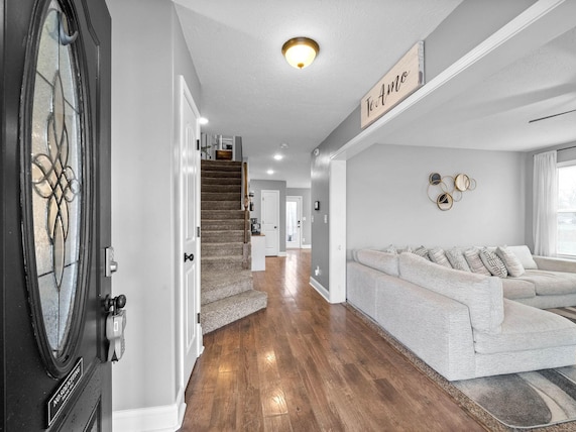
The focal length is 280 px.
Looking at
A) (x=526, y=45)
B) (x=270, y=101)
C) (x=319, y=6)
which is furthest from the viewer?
(x=270, y=101)

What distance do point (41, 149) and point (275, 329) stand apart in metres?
2.93

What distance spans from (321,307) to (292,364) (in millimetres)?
1610

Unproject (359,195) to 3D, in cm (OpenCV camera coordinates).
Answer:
(116, -33, 447)

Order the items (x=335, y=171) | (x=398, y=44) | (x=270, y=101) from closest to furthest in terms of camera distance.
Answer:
1. (x=398, y=44)
2. (x=270, y=101)
3. (x=335, y=171)

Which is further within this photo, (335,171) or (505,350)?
(335,171)

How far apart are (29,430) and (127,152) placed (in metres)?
1.44

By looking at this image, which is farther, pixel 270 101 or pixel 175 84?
pixel 270 101

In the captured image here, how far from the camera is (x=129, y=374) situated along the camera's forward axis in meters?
1.67

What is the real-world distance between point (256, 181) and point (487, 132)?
6.96 m

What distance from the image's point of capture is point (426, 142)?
455 cm

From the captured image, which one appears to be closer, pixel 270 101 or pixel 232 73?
pixel 232 73

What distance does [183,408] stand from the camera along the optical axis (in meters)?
1.82

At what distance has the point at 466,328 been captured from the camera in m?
2.05

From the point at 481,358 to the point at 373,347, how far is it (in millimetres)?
901

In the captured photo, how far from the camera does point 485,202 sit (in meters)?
4.96

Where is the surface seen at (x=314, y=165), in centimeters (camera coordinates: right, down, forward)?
(51, -97, 532)

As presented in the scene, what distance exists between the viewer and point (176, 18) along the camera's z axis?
180cm

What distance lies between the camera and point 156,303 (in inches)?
66.4

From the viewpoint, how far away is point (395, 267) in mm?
3094

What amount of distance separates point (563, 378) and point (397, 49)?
2831 mm

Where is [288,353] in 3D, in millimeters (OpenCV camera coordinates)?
(5, 1263, 2586)

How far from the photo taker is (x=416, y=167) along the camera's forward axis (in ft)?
15.5
